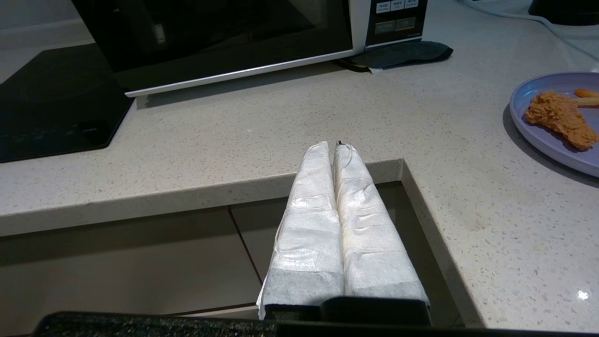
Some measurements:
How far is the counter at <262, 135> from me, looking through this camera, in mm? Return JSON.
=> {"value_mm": 396}
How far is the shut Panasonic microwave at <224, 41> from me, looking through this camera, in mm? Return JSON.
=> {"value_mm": 439}
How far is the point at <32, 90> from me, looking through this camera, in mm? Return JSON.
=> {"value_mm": 562}
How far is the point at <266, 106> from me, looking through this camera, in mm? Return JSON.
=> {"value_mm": 445}
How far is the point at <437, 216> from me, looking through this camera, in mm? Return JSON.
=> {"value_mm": 293}
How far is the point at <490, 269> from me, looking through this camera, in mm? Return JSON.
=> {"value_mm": 252}
